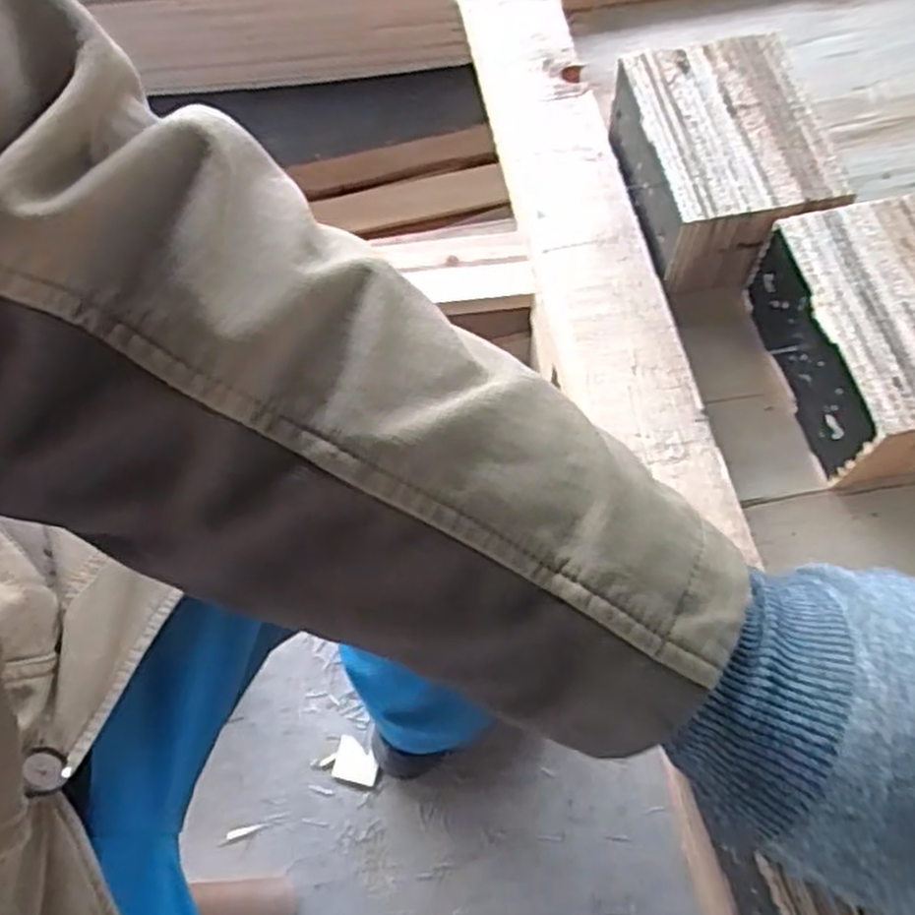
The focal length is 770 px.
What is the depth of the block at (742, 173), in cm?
42.4
